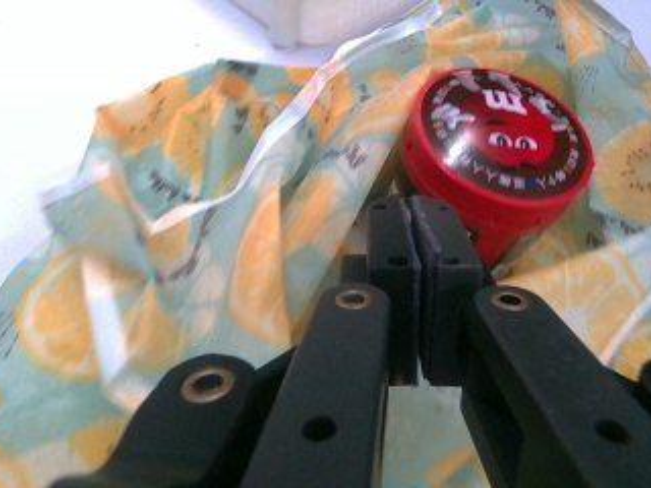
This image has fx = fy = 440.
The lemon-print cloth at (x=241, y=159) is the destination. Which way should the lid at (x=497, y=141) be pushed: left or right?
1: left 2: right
1
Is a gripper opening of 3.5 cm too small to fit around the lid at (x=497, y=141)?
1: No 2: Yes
2
